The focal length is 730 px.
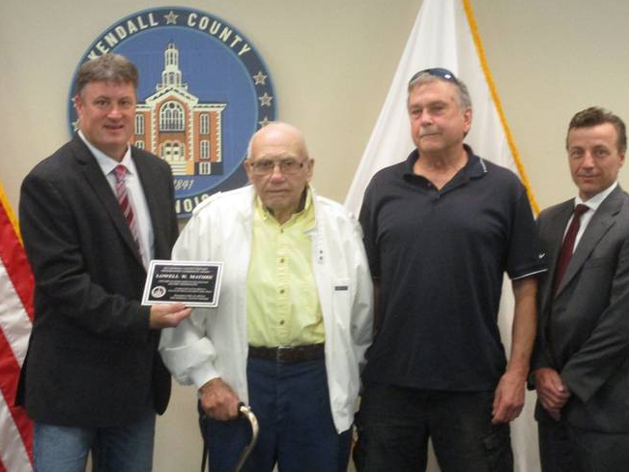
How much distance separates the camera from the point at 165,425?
2738mm

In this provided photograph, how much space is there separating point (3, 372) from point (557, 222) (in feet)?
6.12

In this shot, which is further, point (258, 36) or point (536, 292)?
point (258, 36)

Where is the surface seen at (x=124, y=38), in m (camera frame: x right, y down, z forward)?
(-0.69, -0.71, 2.66)

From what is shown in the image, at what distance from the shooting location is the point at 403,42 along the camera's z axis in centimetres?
274

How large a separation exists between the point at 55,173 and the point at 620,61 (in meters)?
2.07

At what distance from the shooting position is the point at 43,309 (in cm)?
194

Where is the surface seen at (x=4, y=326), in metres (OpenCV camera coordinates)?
(-1.04, 0.30, 2.45)

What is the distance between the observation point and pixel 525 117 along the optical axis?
2769 millimetres

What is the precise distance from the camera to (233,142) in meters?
2.69

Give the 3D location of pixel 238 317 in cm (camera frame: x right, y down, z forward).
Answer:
(-20, 22, 196)

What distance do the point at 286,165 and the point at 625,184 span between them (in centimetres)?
148

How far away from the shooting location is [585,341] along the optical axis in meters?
2.05

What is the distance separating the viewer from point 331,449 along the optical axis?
1997mm

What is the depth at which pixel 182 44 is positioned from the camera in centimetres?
267

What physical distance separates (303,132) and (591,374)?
4.39ft

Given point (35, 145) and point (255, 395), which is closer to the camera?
point (255, 395)

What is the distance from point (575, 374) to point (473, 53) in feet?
3.84

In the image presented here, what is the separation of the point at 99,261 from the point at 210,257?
292 mm

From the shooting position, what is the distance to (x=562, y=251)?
2173 millimetres

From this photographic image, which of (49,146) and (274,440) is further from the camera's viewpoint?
(49,146)
